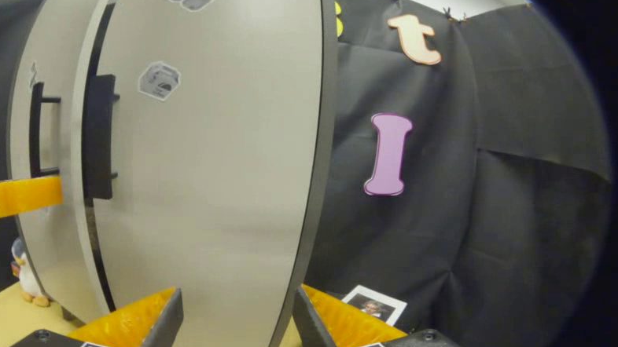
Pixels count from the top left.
From the camera's viewpoint, the closer of the point at (x=314, y=113) and the point at (x=366, y=105) is the point at (x=314, y=113).
The depth of the point at (x=119, y=118) is 20.4 cm.
Along the camera's viewing axis, the point at (x=237, y=241) is 26.1 cm out.
The distance from the camera to the point at (x=160, y=231) is 23.9 cm.
The point at (x=101, y=337) and the point at (x=64, y=40) differ in depth, and the closer of them is the point at (x=101, y=337).
